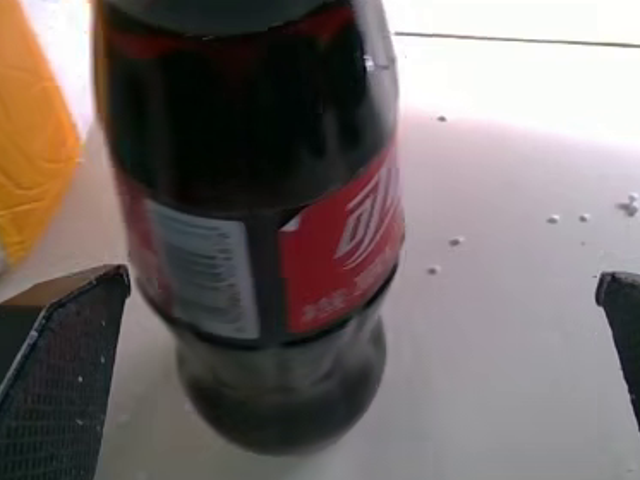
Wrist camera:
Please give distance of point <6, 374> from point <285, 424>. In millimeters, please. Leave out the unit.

114

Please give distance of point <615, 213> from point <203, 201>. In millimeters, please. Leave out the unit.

158

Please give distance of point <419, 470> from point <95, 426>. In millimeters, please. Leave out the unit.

107

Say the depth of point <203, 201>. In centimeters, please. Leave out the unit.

10.0

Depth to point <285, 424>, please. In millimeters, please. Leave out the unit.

171

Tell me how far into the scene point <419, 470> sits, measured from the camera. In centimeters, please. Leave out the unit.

16.9

